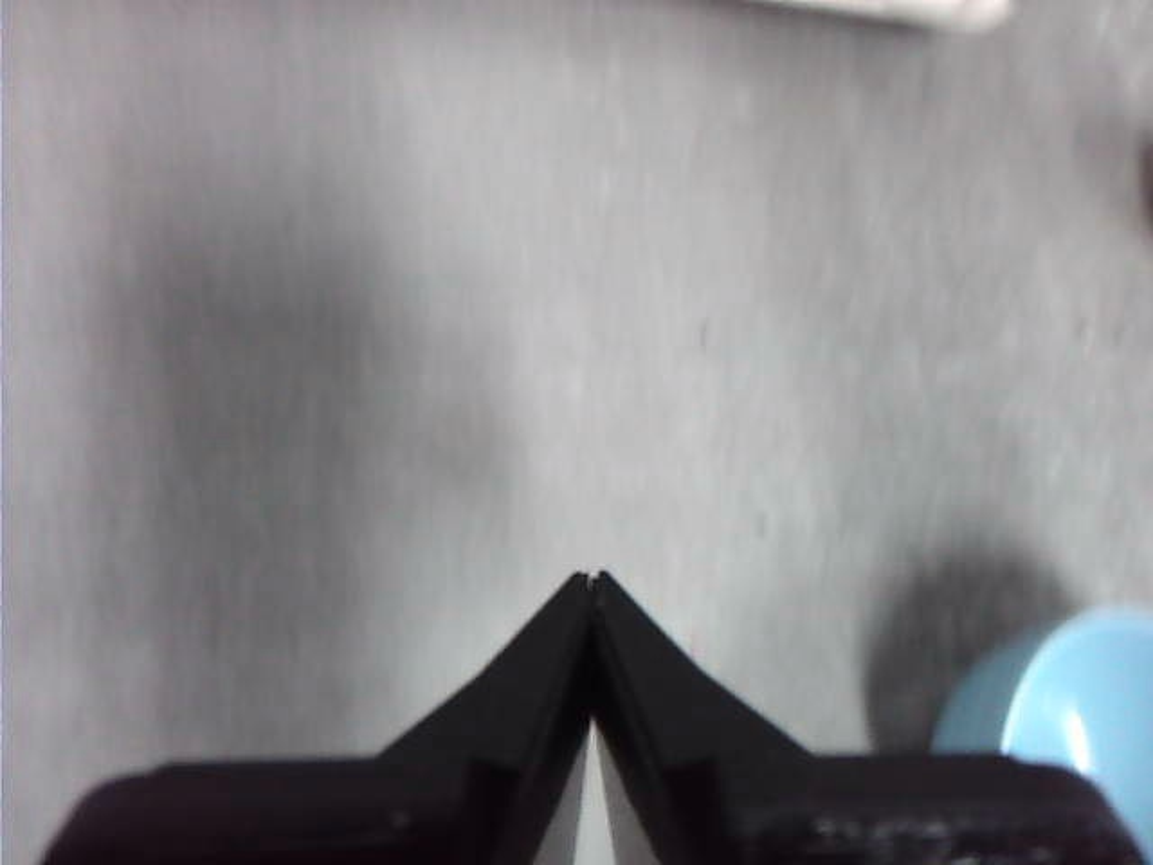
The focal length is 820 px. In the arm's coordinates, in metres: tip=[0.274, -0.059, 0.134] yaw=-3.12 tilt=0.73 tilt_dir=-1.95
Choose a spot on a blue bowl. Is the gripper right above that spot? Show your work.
Blue bowl: at (1063, 698)
Going straight down, the gripper lands at: (450, 659)
Gap right in the image ≈ 0.233 m
Gap up in the image ≈ -0.012 m
Image right, in the arm's axes = (cos(yaw), sin(yaw)) = (cos(-3.12), sin(-3.12)) = (-1.000, -0.022)
Image up, in the arm's axes = (-sin(yaw), cos(yaw)) = (0.022, -1.000)
Move = gap right · image right + gap up · image up = 0.233 · (-1.000, -0.022) + (-0.012) · (0.022, -1.000) = (-0.233, 0.007) m
Goal = tip + move = (0.274, -0.059) + (-0.233, 0.007) = (0.041, -0.052) m
Distance to move = √((-0.233)² + 0.007²) = 0.233 m
Lined up (within 0.02 m)? 0.233 ≥ 0.02, so no
